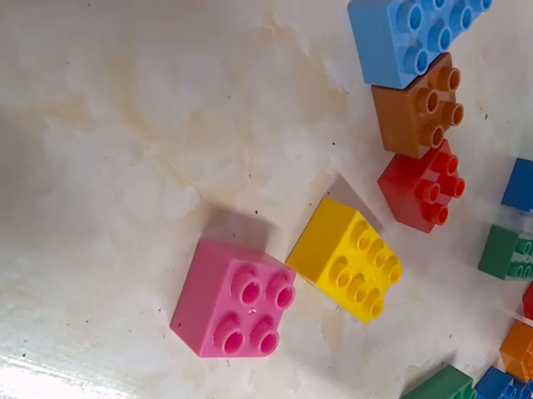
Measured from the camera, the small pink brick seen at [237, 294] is 14.1cm away.
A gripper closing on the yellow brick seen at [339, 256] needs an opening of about 3.0cm.
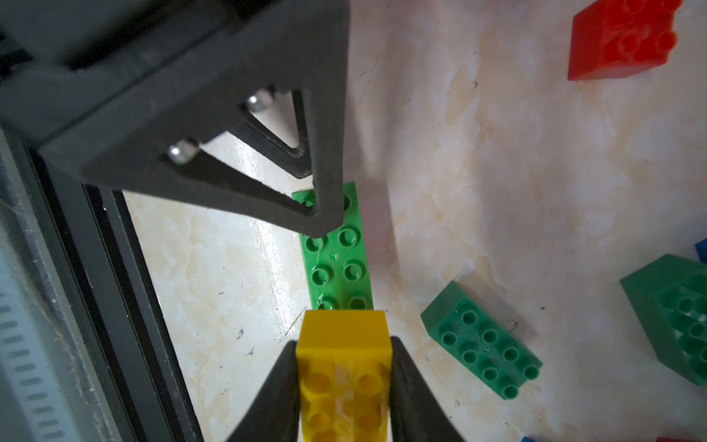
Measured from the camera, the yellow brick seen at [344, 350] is 8.2cm away.
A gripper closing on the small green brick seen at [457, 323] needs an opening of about 3.0cm.
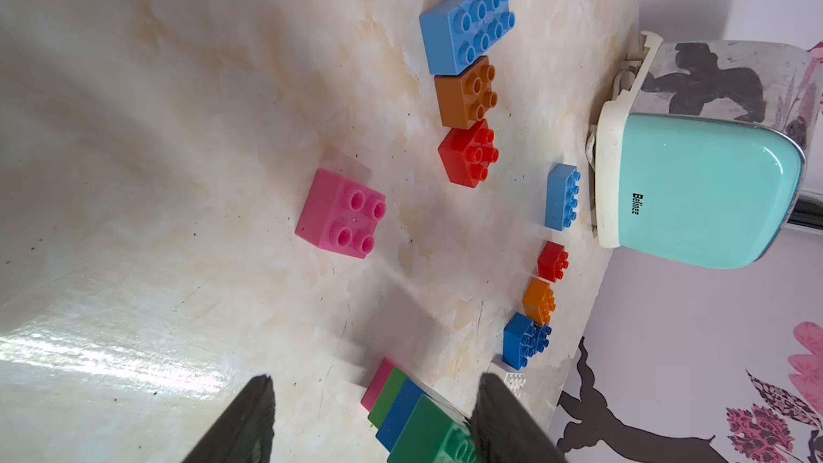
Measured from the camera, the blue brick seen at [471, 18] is 18.9cm away.
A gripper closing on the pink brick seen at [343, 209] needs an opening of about 3.5cm.
